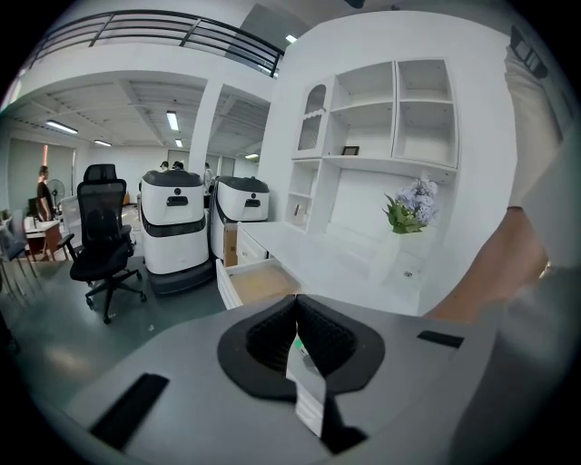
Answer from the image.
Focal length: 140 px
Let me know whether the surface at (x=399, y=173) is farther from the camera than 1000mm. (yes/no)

No

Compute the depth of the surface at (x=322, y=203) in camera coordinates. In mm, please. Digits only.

933

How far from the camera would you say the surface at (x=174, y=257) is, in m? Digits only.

0.928

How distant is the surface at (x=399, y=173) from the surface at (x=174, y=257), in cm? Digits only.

170.8

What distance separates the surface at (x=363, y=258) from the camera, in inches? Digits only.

26.9

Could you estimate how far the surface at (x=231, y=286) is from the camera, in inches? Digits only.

14.6

